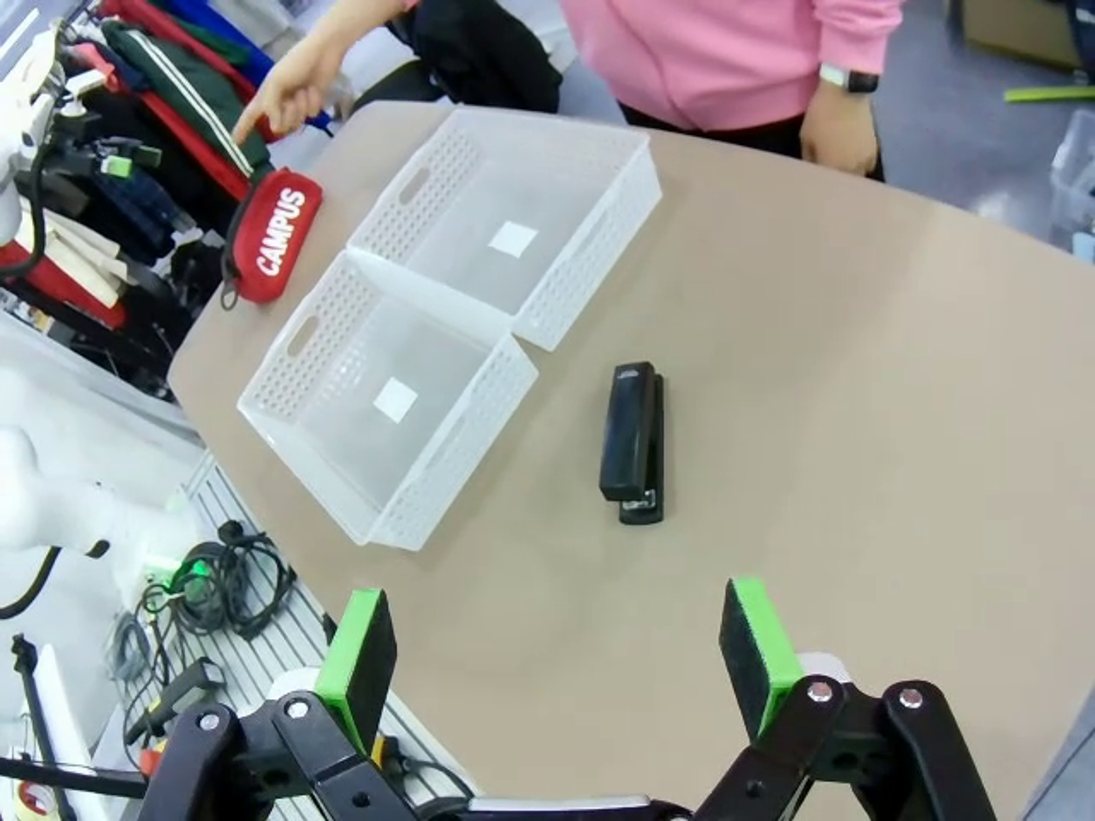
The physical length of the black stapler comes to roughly 119 millimeters.
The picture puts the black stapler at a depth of 422 millimeters.
